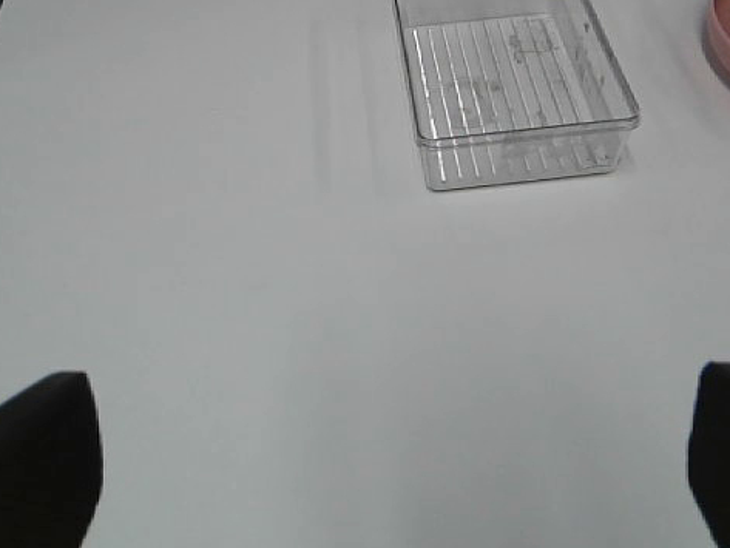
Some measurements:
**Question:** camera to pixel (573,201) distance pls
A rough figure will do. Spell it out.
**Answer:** Four hundred sixty-seven millimetres.

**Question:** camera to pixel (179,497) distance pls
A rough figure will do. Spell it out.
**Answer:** Three hundred seventy-four millimetres.

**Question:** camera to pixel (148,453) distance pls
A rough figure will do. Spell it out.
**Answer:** Three hundred eighty-nine millimetres.

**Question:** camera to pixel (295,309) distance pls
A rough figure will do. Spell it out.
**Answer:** Four hundred thirty-three millimetres.

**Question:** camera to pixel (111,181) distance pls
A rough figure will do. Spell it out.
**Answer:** Five hundred four millimetres.

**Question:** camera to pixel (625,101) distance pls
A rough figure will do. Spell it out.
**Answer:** Four hundred fifty-four millimetres.

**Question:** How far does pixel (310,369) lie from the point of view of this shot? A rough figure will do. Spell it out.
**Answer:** Four hundred nine millimetres.

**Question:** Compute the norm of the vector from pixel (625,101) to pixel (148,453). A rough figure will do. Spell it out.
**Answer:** Three hundred thirty-four millimetres.

